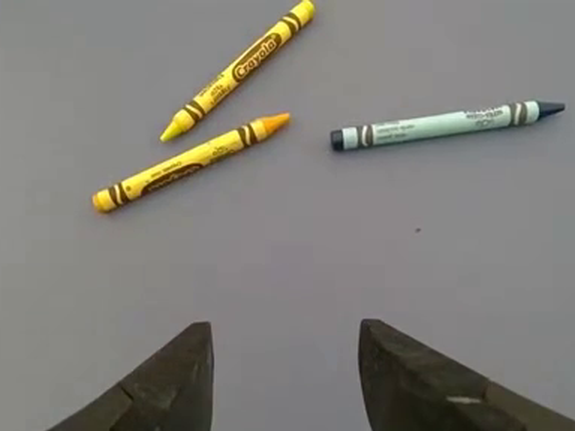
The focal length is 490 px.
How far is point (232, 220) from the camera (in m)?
0.20
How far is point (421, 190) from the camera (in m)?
0.20
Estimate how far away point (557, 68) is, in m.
0.20
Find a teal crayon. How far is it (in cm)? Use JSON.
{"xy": [521, 112], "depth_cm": 19.2}
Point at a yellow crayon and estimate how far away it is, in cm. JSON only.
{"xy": [226, 144], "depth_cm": 20.6}
